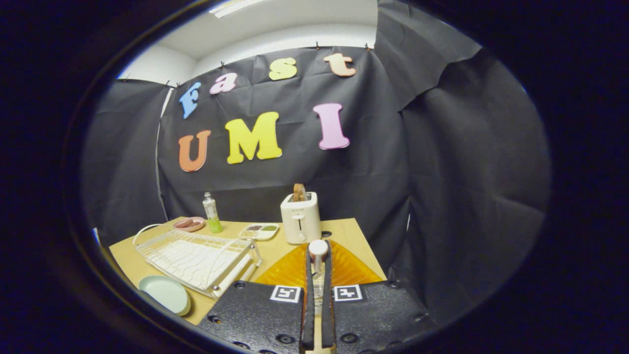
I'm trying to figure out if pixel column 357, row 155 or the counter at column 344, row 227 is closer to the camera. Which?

the counter at column 344, row 227

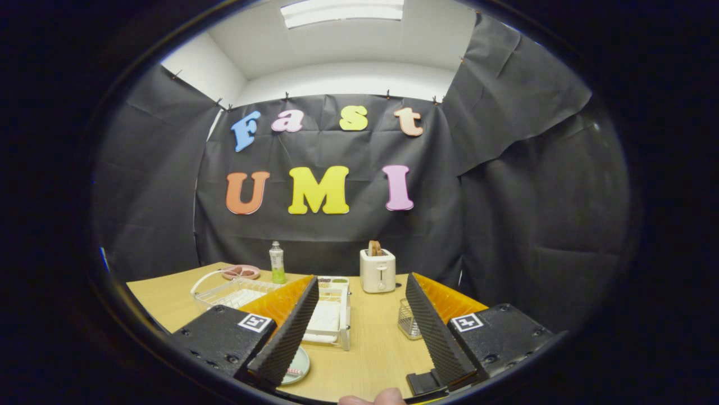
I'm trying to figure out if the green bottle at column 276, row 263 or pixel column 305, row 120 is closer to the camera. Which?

the green bottle at column 276, row 263

